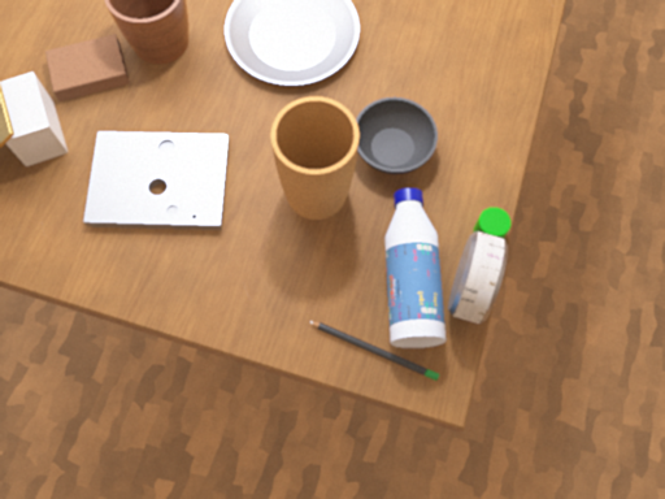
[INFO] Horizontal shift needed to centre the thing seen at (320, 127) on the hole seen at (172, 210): 15.3 centimeters
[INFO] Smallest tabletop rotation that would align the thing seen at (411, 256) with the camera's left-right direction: 89 deg
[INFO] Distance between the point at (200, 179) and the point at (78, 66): 19.9 centimeters
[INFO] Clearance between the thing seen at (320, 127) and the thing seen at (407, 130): 1.8 centimeters
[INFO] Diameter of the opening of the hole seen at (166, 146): 1.9 centimeters
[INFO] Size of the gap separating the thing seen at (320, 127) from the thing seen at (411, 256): 4.6 centimeters
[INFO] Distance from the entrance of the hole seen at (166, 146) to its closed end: 0.6 centimeters
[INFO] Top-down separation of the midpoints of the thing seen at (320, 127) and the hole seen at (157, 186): 16.8 centimeters
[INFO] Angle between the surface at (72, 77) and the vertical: 90 deg
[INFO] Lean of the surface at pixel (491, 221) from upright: 90 deg
